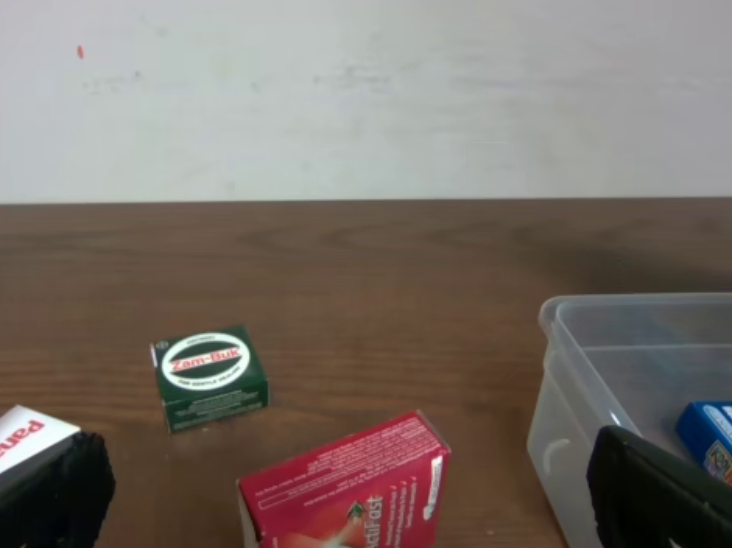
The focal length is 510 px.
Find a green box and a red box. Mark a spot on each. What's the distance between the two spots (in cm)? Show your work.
Green box: pixel (212, 379), depth ≈ 31.3 cm
Red box: pixel (346, 502), depth ≈ 19.5 cm
Offset in the image plane ≈ 8.5 cm
Depth offset = 31.3 − 19.5 = 11.8 cm
Straight-line distance = √(offset in the image plane² + depth offset²) = √(8.5² + 11.8²) = 14.5 cm
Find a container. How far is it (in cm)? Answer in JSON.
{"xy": [648, 352], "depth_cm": 29.1}
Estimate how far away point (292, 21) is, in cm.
51.7
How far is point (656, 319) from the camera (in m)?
0.280
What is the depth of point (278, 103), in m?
0.557
